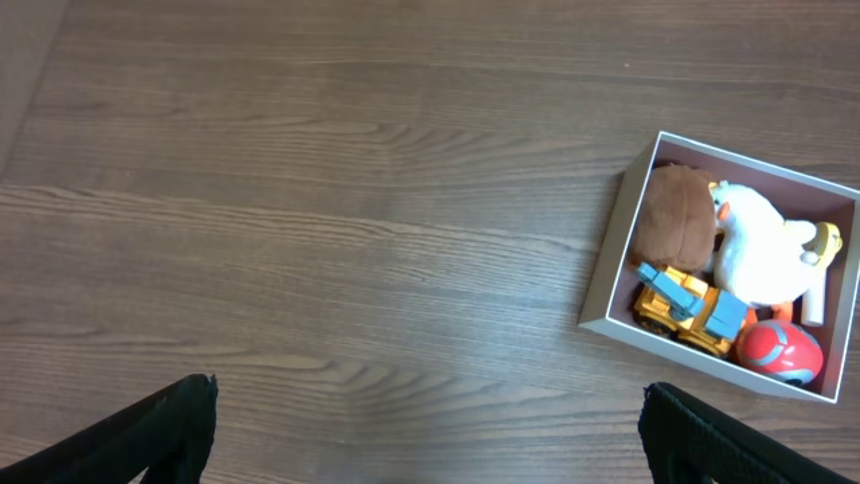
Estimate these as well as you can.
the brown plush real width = 6.8 cm
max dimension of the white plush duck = 10.6 cm
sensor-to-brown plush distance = 39.6 cm
